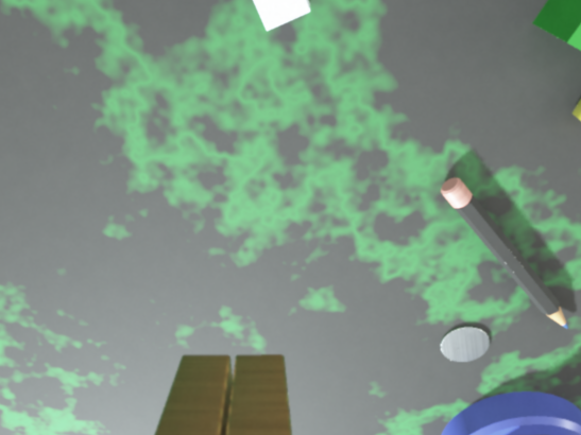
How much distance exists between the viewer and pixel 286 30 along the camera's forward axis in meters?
0.207

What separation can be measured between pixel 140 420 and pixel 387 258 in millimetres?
191

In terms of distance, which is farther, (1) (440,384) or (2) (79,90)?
(1) (440,384)

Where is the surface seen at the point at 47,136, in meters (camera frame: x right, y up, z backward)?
(-0.108, 0.036, -0.233)

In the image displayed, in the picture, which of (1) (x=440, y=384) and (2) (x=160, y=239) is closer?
(2) (x=160, y=239)

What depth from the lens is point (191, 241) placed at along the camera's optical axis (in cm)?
26.1

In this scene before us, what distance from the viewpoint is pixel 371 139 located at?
23.0 centimetres

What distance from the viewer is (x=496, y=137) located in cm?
22.8

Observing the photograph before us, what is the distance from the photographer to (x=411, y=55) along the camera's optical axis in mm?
211

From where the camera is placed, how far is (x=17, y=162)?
0.240 meters

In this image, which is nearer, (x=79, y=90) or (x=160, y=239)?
(x=79, y=90)

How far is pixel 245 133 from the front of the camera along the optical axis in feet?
0.755

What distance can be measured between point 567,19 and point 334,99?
8.9cm

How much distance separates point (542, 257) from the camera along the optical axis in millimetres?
260

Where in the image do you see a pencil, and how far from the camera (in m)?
(501, 248), 0.247 m

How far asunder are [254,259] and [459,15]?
144 mm

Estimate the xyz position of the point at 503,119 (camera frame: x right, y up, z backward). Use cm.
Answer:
(9.1, 4.2, -22.4)

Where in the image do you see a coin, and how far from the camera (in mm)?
[464,343], 289 mm

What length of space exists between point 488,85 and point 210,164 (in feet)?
0.405
